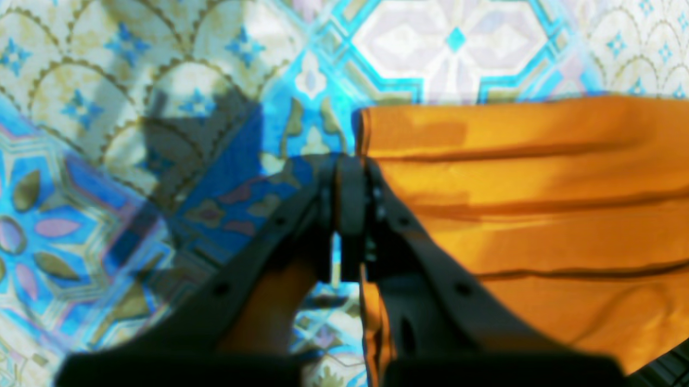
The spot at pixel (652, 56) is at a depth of 0.136 meters.
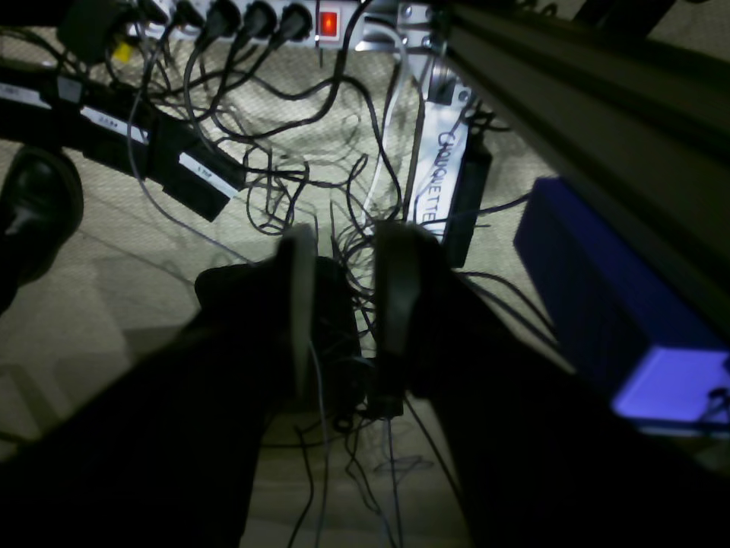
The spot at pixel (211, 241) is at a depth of 0.723 meters.
